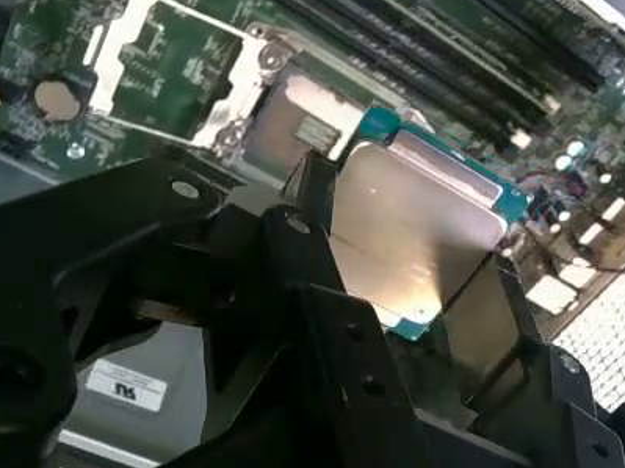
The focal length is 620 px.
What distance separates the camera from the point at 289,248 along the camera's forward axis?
4.08 inches

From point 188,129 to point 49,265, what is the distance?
0.813 ft

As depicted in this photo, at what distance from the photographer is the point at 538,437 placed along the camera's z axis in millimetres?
93

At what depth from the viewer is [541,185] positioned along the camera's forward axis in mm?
316

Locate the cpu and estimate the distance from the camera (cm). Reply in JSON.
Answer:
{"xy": [409, 240], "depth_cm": 14.5}

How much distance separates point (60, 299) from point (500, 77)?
0.819 feet

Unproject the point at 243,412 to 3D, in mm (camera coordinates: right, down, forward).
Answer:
(-10, 26, 91)

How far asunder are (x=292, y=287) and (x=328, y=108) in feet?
0.733

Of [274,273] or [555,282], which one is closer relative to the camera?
[274,273]

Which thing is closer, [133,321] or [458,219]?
[133,321]

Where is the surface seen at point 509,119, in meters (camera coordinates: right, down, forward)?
(0.095, -0.055, 0.292)

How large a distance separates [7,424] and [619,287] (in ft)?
0.972

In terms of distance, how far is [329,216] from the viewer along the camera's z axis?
0.126m

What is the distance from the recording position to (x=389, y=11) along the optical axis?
280 mm

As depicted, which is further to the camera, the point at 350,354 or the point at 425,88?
the point at 425,88

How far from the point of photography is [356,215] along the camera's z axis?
14.2 centimetres

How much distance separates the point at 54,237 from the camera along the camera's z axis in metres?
0.085

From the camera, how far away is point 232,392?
0.096m
